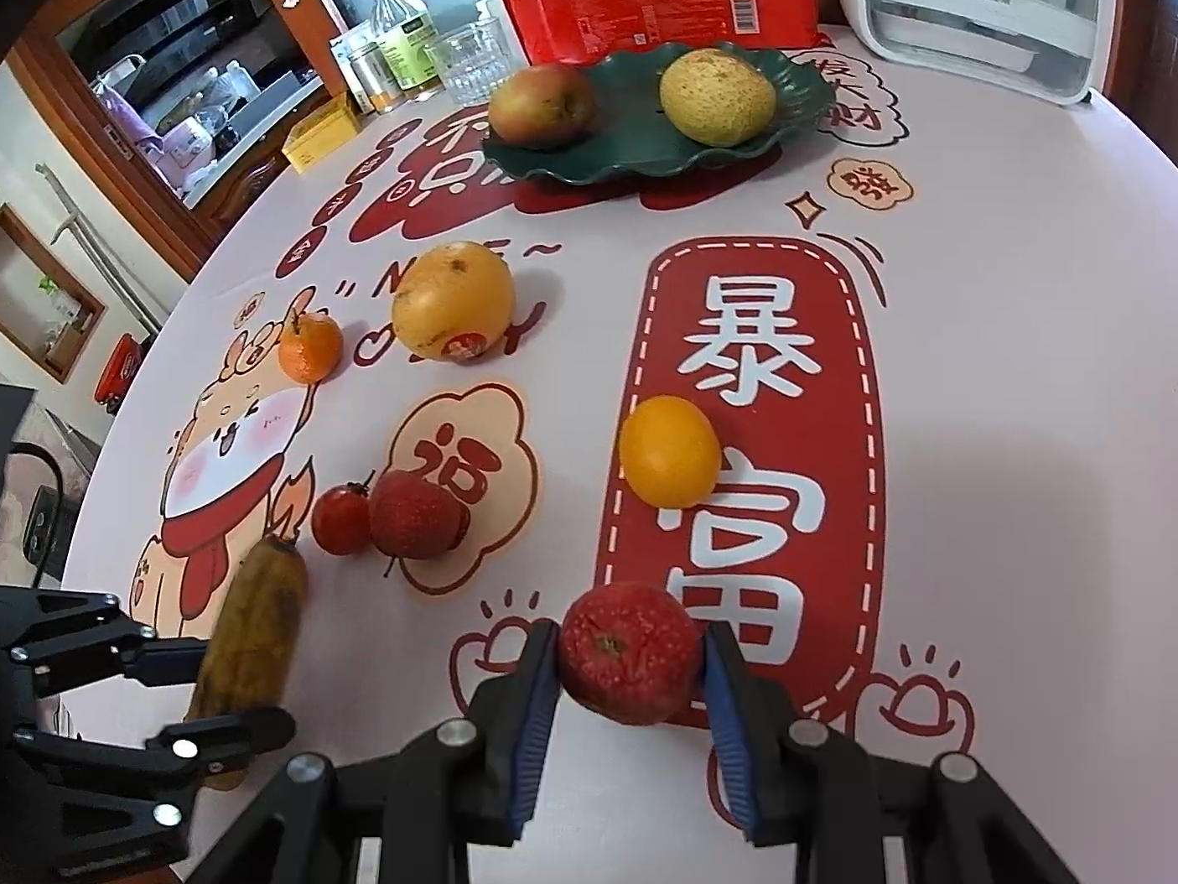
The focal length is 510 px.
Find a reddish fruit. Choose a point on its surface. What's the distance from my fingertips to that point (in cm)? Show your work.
Where the fingertips would meet: at (634, 642), depth ≈ 12.9 cm
Reddish fruit: at (630, 649), depth ≈ 10.4 cm
Ahead = object depth − fingertip depth = 10.4 − 12.9 = -2.5 cm
Right of the fingertips ≈ -0.1 cm
Down from the fingertips ≈ -0.5 cm
Straight-line distance = √(ahead² + right² + down²) = √((-2.5)² + (-0.1)² + (-0.5)²) = 2.6 cm
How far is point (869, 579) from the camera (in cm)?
14.7
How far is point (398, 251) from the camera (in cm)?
28.5
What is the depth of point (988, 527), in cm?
14.3
